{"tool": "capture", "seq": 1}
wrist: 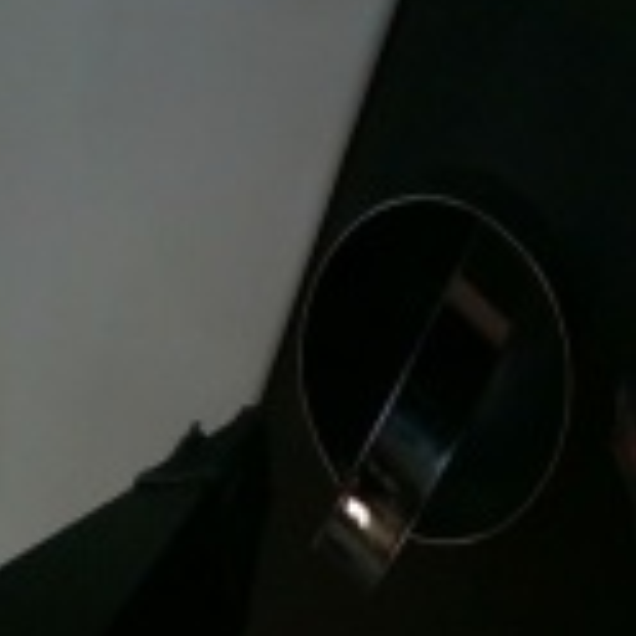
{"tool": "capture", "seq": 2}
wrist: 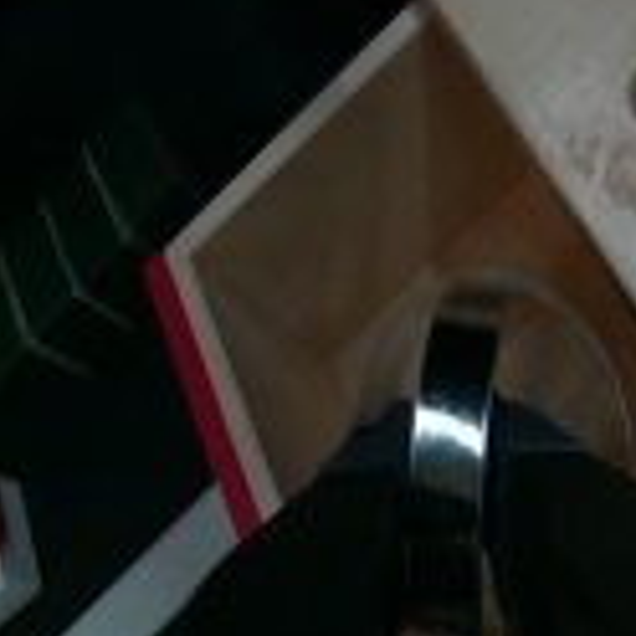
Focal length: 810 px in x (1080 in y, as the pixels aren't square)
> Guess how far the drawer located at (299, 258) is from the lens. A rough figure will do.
23 cm
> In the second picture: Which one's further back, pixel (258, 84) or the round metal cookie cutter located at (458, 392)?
pixel (258, 84)
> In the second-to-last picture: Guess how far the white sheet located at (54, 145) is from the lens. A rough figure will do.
25 cm
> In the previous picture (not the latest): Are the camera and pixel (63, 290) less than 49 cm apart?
yep
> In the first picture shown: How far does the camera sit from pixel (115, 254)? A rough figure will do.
25 cm
